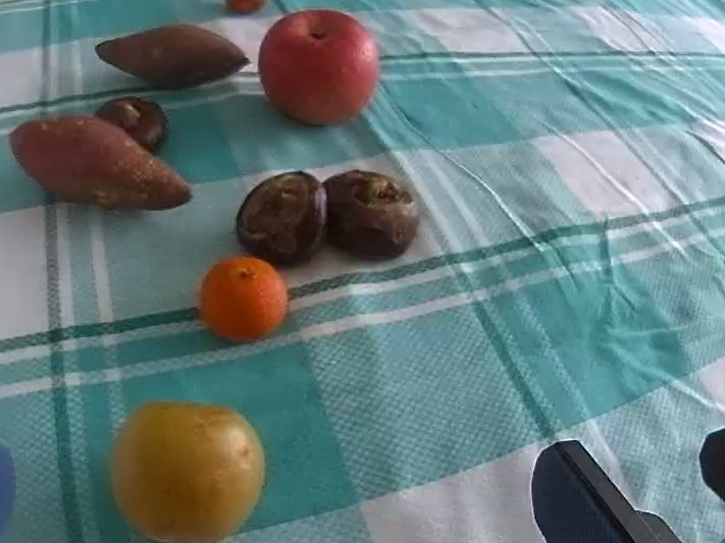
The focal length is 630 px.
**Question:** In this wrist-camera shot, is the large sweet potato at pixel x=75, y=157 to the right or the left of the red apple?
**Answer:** left

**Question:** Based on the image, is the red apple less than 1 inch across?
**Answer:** no

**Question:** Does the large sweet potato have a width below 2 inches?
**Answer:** yes

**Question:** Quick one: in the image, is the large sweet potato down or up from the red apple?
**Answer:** down

